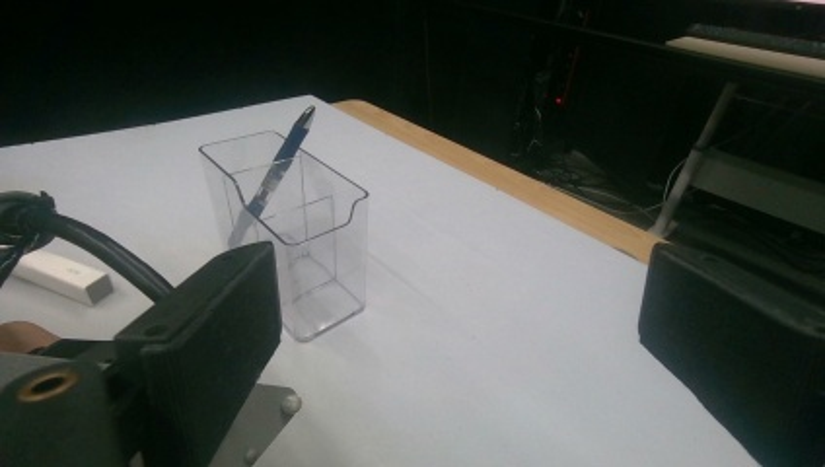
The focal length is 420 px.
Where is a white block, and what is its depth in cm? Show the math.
Location: (63, 273)
Endpoints: (58, 292), (71, 259)
Size in the image = sqrt((71 - 58)**2 + (292 - 259)**2) = 35 px
True size ~ 2.4 cm
Depth = focal length * true size / size in the image = 420 * 2.4 / 35 = 28.8 cm
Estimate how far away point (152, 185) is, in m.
0.450
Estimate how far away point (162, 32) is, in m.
0.868
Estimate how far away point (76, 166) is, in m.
0.469
